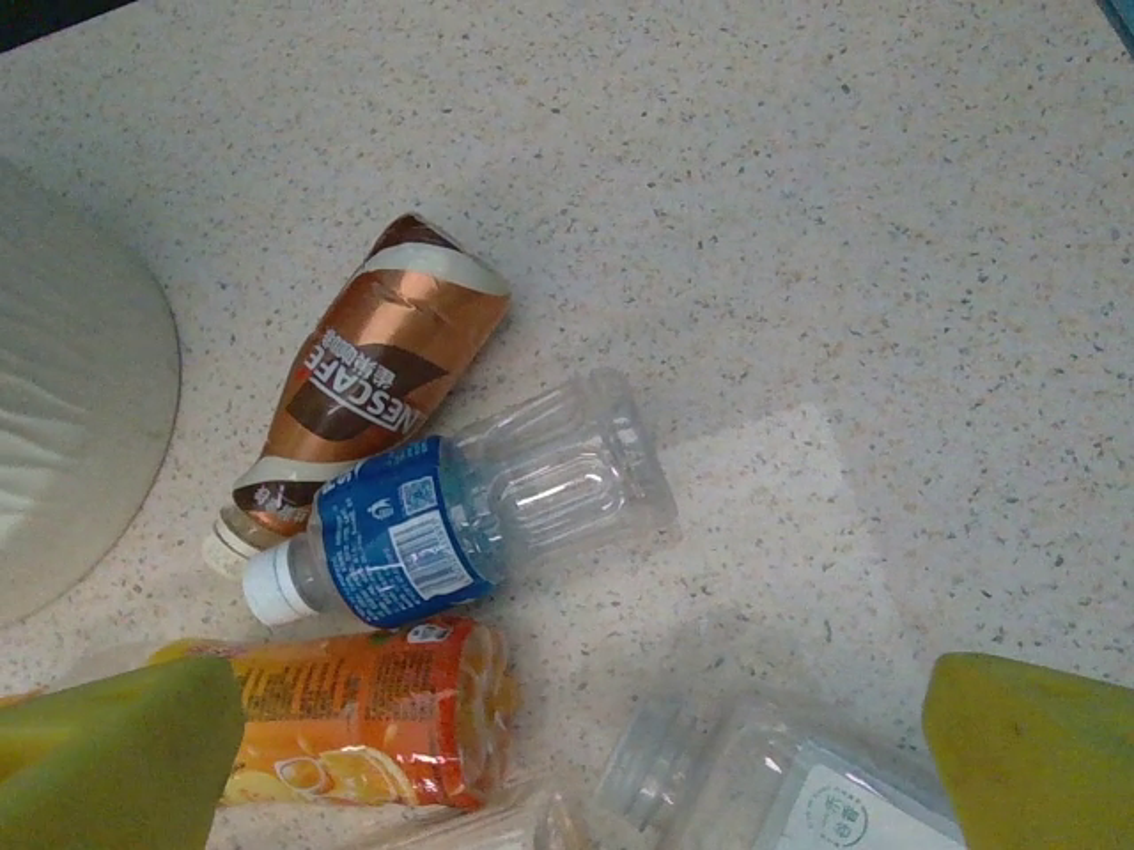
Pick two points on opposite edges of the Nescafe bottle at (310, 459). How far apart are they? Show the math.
True size ≈ 16.1 cm
Edge pixels: (227, 575), (463, 249)
Size in the image = √((463 − 227)² + (575 − 249)²) = 402 px
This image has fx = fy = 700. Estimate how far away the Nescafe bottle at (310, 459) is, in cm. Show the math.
Depth = focal length × true size ÷ size in the image = 700 × 16.1 ÷ 402 = 28.0 cm
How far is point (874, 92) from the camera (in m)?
0.31
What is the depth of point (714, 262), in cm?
30.5
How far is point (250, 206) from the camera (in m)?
0.36
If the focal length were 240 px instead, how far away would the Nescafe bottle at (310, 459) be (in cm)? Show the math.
Depth = focal length × true size ÷ size in the image = 240 × 16.1 ÷ 402 = 9.6 cm
